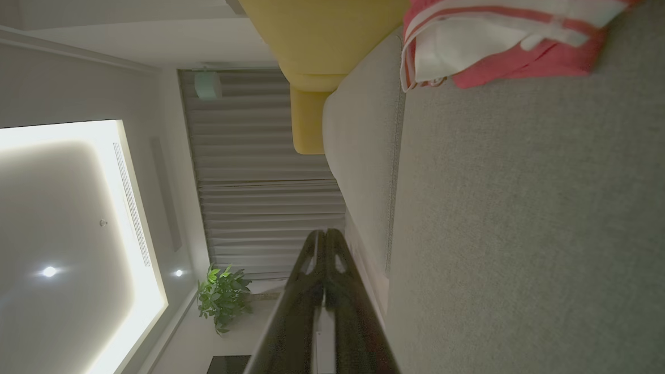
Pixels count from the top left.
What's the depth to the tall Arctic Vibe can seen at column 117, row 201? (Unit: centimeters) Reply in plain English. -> I can't see the tall Arctic Vibe can here.
Can you see the garment? True or false? -> true
What's the difference between how far point column 500, row 316 is and how far point column 534, row 328 is from the camera? (Unit: centimeters) Reply in plain English. -> Looks like 2.5 cm.
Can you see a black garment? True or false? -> false
Determine the distance from point column 10, row 255 to point column 584, row 202. (Unit: centimeters) Reply in plain English. -> Somewhere around 275.1 cm.
